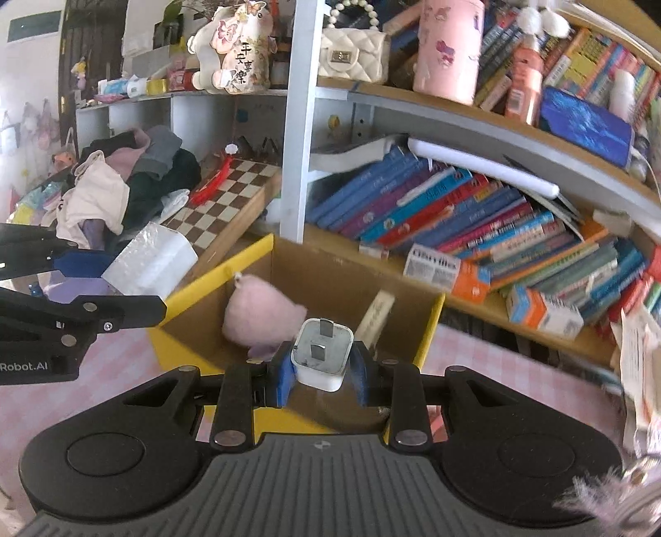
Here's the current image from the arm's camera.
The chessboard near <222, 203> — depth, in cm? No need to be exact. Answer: 52 centimeters or so.
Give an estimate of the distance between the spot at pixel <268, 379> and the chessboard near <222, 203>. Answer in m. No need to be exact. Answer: 0.47 meters or so.
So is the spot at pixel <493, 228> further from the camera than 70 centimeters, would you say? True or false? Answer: false
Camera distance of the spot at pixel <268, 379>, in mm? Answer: Roughly 102 millimeters.
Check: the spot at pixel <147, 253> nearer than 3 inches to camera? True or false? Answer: false
